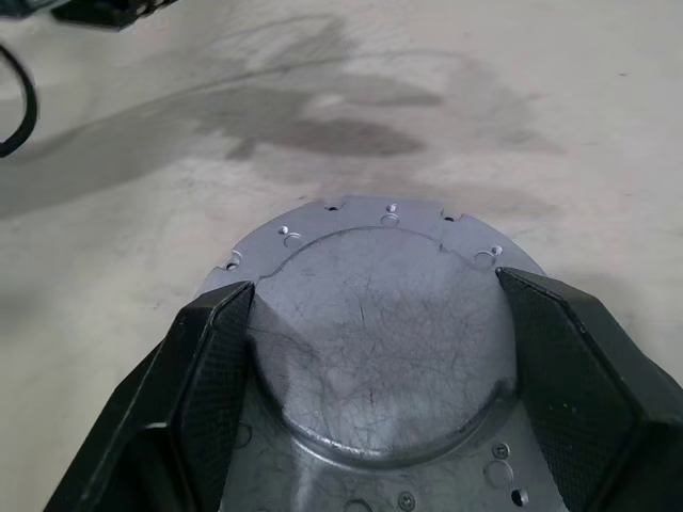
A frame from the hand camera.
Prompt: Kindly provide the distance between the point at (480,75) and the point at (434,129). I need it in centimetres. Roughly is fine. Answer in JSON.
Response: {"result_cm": 5}

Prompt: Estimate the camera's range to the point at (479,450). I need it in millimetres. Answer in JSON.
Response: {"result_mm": 81}

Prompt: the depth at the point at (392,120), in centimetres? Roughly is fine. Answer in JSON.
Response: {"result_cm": 21}

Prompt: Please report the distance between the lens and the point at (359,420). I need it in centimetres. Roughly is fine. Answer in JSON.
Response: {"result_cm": 8}

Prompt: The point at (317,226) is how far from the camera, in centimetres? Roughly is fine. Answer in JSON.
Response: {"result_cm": 12}

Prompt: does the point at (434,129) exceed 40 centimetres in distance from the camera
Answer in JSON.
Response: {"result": false}

